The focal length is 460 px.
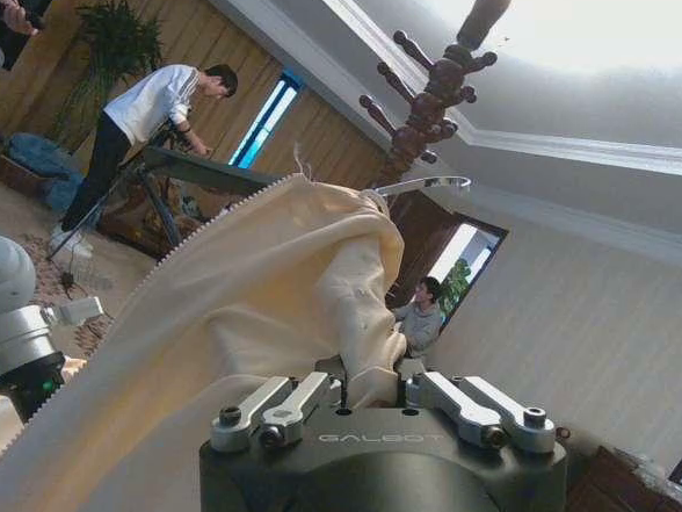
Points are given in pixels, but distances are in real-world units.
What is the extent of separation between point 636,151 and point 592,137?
31.8 centimetres

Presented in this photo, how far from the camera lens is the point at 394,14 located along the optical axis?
3.314m

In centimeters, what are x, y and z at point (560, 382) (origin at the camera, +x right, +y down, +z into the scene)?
(179.7, 103.5, 365.5)

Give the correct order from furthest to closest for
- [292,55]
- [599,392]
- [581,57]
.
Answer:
[292,55]
[599,392]
[581,57]

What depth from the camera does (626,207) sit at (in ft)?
11.545

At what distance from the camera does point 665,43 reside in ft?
6.807

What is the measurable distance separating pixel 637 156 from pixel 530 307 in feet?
5.600

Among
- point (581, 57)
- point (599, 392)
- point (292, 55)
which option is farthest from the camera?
point (292, 55)

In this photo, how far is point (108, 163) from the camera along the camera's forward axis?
296.9 centimetres

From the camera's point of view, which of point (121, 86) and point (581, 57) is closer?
point (581, 57)

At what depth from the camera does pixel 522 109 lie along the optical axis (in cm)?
342.2

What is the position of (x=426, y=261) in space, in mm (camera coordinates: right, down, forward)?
(1061, 74, 5643)

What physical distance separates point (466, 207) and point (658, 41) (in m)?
3.537

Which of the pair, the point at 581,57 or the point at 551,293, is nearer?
the point at 581,57

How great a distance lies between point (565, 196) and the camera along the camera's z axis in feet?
13.390

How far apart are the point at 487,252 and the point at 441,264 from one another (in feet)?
2.158

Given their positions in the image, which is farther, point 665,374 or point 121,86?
point 121,86

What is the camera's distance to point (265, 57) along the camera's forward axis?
5.052m

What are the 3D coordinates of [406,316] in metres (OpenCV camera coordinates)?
(0.620, 0.571, 4.277)

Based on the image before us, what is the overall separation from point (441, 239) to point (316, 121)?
2.115m

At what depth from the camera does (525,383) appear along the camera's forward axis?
3882mm

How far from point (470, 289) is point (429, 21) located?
2.769 metres

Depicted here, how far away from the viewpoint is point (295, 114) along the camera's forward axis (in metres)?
5.442
